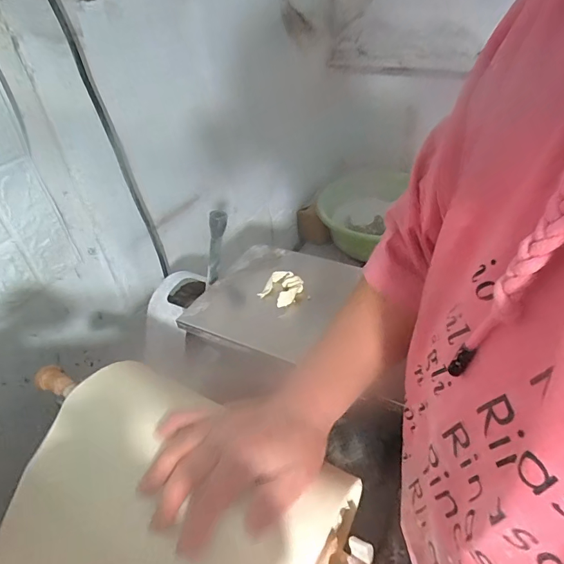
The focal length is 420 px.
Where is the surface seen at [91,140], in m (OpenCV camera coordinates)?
(-0.324, -0.240, 0.709)

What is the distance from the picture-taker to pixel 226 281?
607mm

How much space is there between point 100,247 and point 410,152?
1387mm

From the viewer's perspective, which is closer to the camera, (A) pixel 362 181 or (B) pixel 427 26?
(B) pixel 427 26

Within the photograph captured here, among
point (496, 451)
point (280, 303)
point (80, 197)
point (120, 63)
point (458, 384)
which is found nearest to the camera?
point (496, 451)

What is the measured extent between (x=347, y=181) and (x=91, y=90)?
1151 mm

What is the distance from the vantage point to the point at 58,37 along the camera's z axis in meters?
0.62

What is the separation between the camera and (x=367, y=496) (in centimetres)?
54.0

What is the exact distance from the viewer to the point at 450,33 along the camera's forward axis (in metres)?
1.36

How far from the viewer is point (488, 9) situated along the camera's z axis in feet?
4.48

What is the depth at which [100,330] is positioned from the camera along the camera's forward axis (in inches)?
33.05

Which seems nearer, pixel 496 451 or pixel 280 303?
pixel 496 451

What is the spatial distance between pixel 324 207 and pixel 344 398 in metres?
1.33

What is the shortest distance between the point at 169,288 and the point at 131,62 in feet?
1.66

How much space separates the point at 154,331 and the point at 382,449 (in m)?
0.40

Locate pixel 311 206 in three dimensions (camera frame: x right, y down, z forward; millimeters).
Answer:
(114, -289, 1590)

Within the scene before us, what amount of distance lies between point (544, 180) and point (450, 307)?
0.09 metres

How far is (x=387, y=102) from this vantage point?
5.287 ft

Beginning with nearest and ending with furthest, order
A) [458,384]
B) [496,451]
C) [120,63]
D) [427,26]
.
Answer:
[496,451]
[458,384]
[120,63]
[427,26]

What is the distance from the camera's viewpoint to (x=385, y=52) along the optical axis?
1392mm

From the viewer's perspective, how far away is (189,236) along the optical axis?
1.03m

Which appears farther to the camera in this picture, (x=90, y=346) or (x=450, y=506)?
(x=90, y=346)

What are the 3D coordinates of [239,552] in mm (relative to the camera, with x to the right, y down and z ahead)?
(-31, 201, 307)
